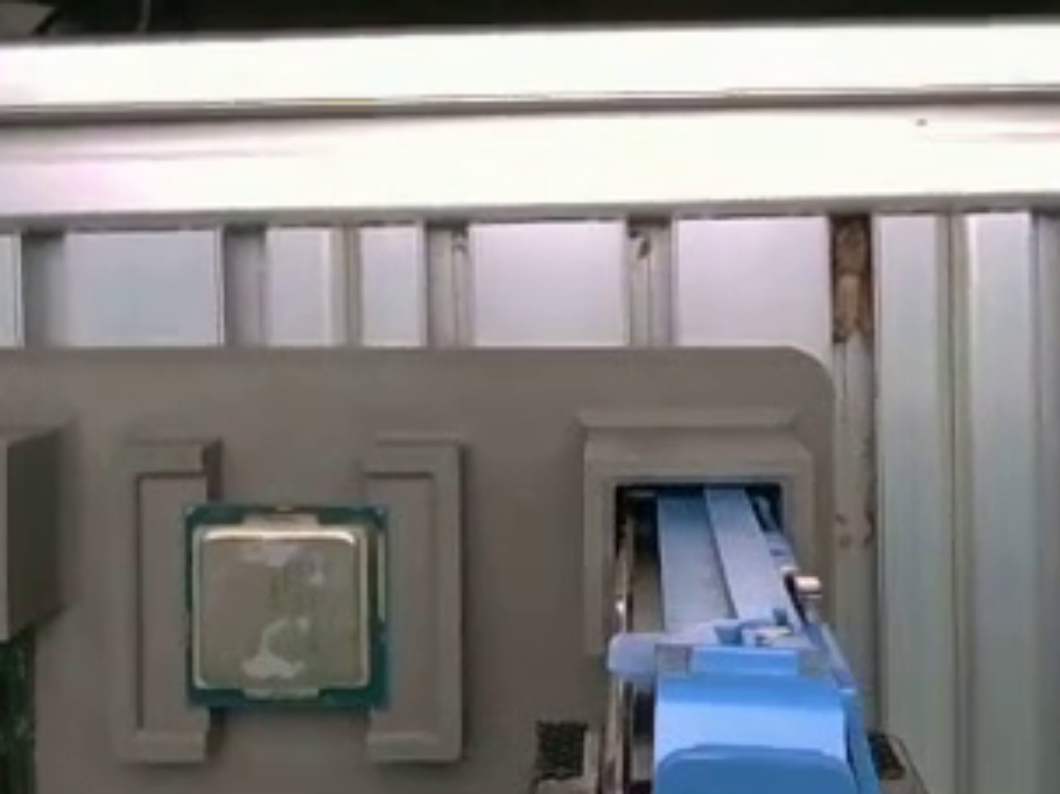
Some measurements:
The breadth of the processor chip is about 4 cm.
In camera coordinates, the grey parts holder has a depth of 26 cm.
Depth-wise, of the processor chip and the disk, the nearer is the disk.
